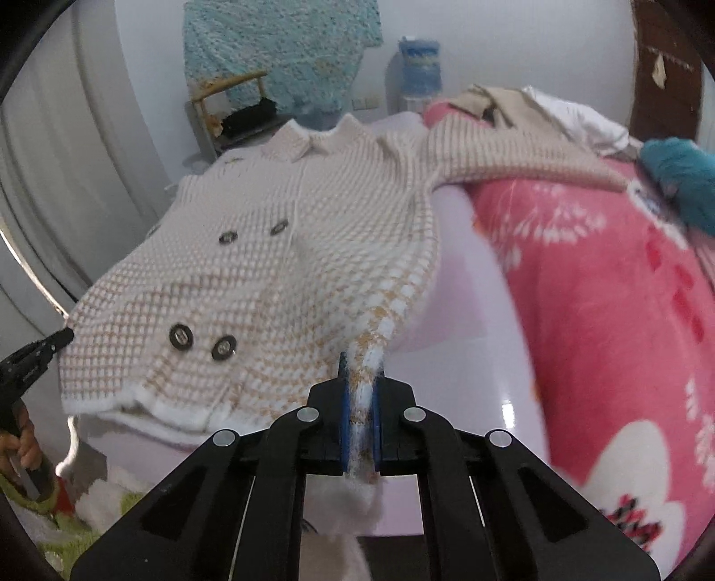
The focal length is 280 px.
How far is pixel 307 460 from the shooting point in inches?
2.50

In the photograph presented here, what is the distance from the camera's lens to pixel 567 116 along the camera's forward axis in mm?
308

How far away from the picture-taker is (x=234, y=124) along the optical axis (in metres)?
1.020

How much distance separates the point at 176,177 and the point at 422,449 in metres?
1.890

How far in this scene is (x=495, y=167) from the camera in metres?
0.288

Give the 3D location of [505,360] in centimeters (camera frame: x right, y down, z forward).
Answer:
(9.6, 4.5, 16.8)

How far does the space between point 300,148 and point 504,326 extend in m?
0.469

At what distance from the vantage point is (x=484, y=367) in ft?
0.546

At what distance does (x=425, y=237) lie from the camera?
0.232 meters

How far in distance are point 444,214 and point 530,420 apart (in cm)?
20.6

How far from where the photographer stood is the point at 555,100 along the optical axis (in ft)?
1.064

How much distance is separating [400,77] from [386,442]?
1.882 m

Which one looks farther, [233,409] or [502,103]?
[502,103]

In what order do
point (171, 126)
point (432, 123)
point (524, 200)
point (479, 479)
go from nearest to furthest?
point (479, 479) < point (524, 200) < point (432, 123) < point (171, 126)

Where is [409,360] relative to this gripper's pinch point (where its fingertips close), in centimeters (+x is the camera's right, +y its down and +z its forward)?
(2.9, 0.8, 5.3)

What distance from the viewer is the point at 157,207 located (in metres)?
1.341

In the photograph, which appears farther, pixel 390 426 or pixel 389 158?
pixel 389 158

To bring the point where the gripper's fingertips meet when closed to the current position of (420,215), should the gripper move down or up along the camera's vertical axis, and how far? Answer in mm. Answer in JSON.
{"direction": "up", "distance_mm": 114}

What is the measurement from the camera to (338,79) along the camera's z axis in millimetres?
1324

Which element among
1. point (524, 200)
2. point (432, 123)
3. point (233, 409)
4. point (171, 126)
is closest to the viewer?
point (233, 409)

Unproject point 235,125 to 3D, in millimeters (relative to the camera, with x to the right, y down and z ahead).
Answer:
(-612, -799, 1025)

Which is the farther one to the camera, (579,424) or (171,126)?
(171,126)

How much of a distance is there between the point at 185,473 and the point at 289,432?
0.033 m

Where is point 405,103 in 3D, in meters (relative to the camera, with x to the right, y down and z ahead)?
(0.235, -1.122, 1.326)

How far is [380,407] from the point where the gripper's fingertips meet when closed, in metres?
0.044

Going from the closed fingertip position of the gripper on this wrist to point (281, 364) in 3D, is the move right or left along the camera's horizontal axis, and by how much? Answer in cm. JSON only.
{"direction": "left", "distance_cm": 6.0}

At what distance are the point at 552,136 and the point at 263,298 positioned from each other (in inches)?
18.55
